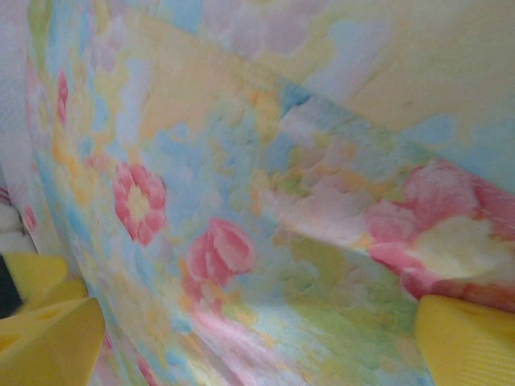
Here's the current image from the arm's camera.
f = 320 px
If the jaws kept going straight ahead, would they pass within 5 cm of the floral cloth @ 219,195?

Yes.

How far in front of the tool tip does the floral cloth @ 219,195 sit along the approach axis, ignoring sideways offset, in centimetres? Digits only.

6

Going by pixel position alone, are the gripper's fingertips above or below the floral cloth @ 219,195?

Below.

